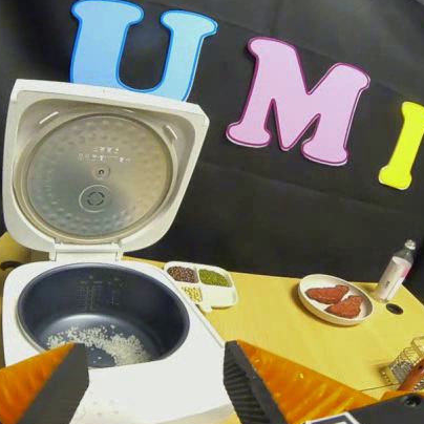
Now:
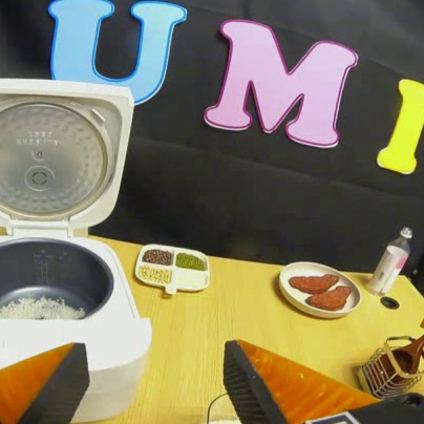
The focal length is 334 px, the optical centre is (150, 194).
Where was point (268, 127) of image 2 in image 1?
[285, 145]
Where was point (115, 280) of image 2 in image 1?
[189, 311]
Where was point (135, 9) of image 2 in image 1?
[166, 18]
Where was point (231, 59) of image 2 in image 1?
[256, 76]
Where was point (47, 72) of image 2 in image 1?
[67, 78]
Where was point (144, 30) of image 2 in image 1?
[173, 41]
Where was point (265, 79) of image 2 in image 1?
[286, 97]
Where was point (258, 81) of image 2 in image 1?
[280, 99]
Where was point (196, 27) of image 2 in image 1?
[224, 42]
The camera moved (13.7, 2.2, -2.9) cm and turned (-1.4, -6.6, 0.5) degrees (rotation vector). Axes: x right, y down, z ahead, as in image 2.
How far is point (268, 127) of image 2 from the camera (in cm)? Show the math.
Match in image 1: (285, 145)
Lens distortion: too large to triangulate
Estimated depth ~ 74.9 cm
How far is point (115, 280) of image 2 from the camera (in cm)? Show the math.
Match in image 1: (189, 311)
Lens distortion: too large to triangulate
Estimated depth ~ 43.3 cm
